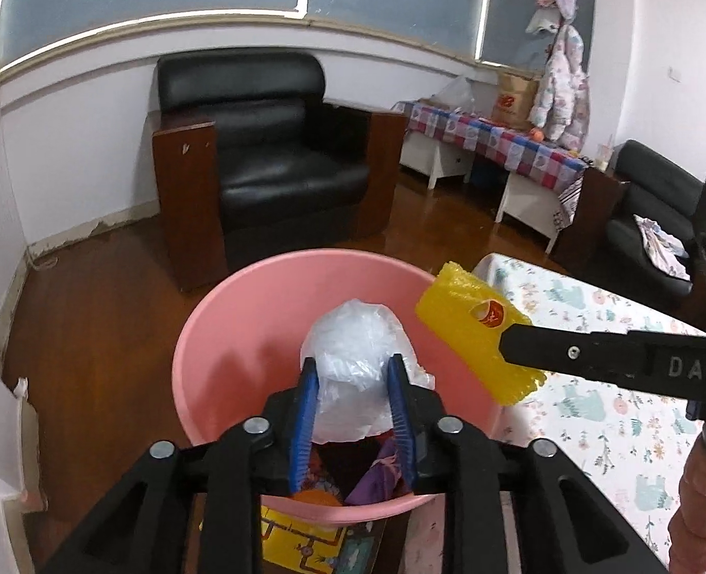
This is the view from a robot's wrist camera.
> From the camera, how far is the wooden floor at pixel x=95, y=316 in inches? If something is missing from the image, reply 'none'.
31.9
> The pink bucket at pixel x=208, y=357 vs the point at x=358, y=94, which is nearer the lens? If something is missing from the image, reply 'none'.
pink bucket at pixel x=208, y=357
> What distance is there between the point at x=152, y=487 and the point at x=510, y=287 in inches?
14.2
> I want to know how far the point at x=84, y=332 is from the camera. Give it in inches.
29.4
